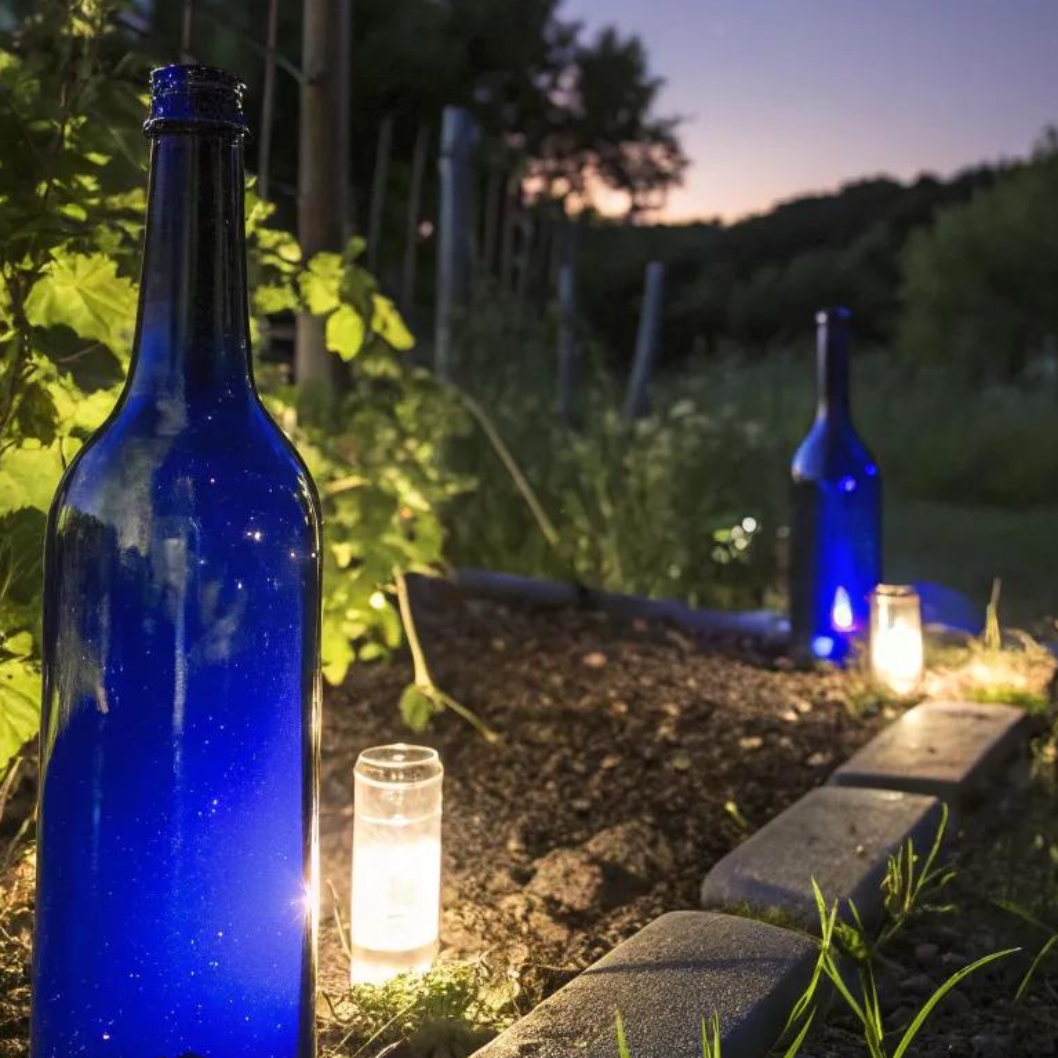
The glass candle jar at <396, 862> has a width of 2.9 centimeters.
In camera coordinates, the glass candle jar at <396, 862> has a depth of 58.5 centimeters.
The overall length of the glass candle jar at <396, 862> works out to 7.9 centimeters.
